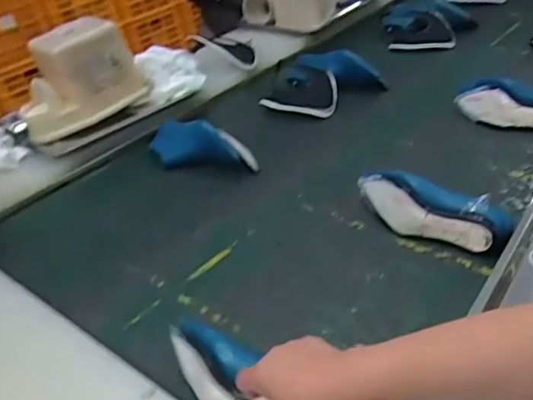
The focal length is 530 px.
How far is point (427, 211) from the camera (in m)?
0.796
